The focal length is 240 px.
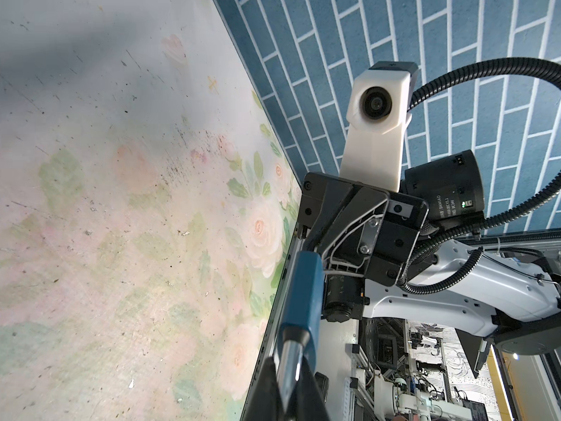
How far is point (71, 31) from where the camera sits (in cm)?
22.5

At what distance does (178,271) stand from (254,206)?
0.593ft

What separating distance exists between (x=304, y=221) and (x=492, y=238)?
735mm

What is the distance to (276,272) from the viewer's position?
1.486 feet

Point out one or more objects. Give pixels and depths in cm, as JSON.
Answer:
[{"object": "steel shackle", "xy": [289, 355], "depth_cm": 8.0}]

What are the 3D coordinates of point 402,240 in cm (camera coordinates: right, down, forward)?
(8.8, 2.1, 16.8)

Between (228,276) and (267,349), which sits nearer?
(228,276)

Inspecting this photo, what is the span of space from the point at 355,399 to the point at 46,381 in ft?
2.836

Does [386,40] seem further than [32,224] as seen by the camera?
Yes

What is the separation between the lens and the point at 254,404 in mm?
64

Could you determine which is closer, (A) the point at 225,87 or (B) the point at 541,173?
(A) the point at 225,87

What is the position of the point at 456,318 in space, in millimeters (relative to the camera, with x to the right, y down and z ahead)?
(261, 149, 334)

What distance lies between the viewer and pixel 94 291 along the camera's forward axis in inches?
7.89

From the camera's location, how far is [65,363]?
175 millimetres

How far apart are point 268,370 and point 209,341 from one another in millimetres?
254

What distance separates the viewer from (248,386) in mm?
340

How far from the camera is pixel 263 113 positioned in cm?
50.1

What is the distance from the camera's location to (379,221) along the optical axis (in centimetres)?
16.0
